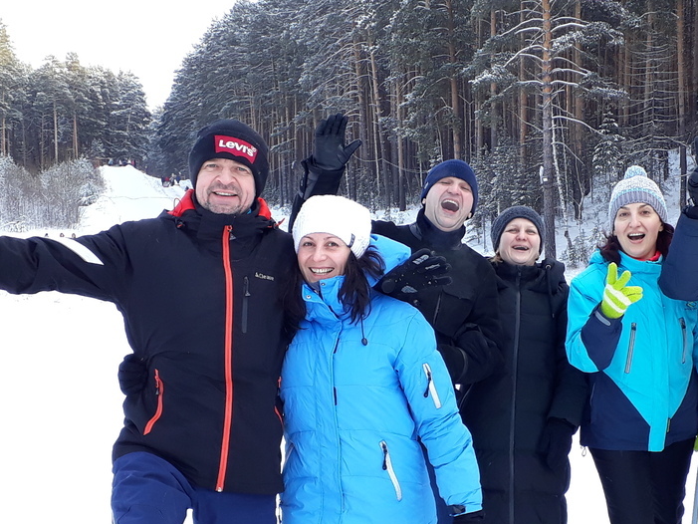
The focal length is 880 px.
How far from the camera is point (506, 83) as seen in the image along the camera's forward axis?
23.6m

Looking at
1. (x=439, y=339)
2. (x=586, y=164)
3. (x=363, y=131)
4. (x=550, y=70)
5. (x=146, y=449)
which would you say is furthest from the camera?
(x=363, y=131)

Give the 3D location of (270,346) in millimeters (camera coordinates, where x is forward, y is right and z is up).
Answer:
(3024, -259, -289)

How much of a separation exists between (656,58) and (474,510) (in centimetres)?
2881

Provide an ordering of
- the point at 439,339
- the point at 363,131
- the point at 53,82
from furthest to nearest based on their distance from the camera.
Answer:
the point at 53,82 → the point at 363,131 → the point at 439,339

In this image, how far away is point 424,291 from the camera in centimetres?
313

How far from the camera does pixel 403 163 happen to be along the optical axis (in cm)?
4010

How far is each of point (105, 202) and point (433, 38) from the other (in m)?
22.5

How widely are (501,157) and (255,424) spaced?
2430cm

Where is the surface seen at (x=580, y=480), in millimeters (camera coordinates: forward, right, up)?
(6853, 1873, -1773)

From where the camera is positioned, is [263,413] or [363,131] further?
[363,131]

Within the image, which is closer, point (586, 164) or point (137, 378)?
point (137, 378)

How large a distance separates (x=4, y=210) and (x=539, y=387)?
3383 cm

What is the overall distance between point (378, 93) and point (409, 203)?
4.92 metres

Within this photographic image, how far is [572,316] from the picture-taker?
3688 mm

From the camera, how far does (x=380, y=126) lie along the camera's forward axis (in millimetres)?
37259

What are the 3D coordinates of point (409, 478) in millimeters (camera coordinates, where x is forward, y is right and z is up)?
(2974, 211, -745)

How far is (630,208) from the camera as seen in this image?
148 inches

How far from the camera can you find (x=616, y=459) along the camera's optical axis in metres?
3.65

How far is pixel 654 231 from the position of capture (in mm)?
3720

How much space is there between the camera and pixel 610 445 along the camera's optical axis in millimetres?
3632

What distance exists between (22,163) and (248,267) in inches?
2959

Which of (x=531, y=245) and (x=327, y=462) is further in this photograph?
(x=531, y=245)
